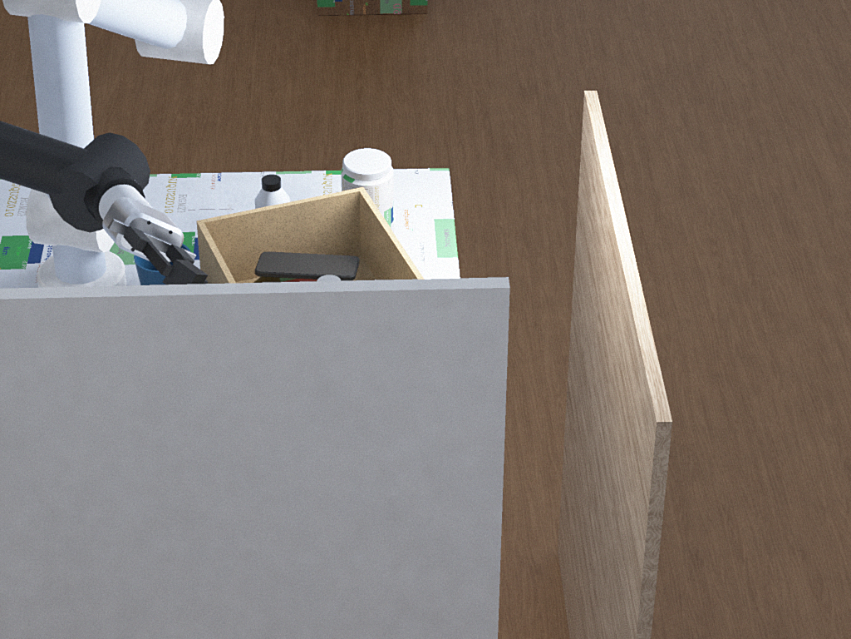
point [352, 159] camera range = 2.96 m
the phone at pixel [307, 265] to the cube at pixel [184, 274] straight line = 0.55 m
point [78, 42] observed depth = 2.67 m
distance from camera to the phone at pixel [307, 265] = 2.85 m
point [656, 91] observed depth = 5.18 m
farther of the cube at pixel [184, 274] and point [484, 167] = Point [484, 167]
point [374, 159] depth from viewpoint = 2.96 m
